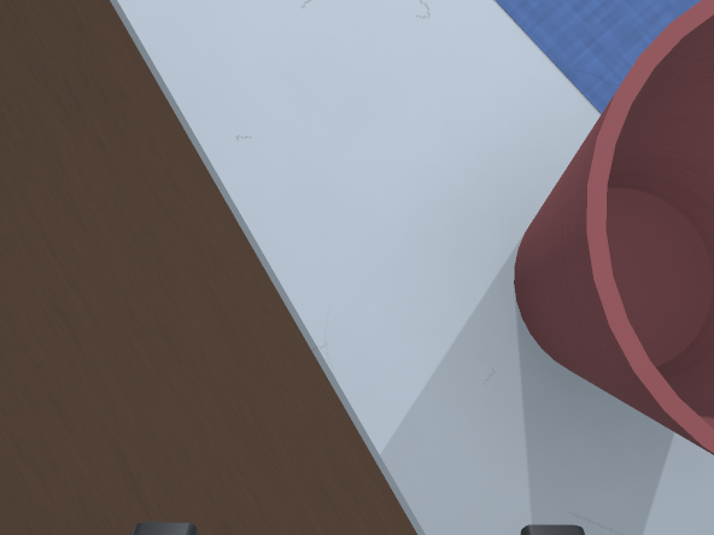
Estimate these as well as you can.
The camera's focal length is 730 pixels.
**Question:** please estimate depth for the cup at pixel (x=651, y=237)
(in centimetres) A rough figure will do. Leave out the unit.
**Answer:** 21

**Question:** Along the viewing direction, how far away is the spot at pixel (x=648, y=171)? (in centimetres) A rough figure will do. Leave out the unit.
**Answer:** 20

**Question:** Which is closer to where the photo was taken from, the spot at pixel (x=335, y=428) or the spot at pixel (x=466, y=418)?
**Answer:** spot at pixel (x=466, y=418)

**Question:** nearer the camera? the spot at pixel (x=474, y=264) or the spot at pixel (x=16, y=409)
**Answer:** spot at pixel (x=474, y=264)

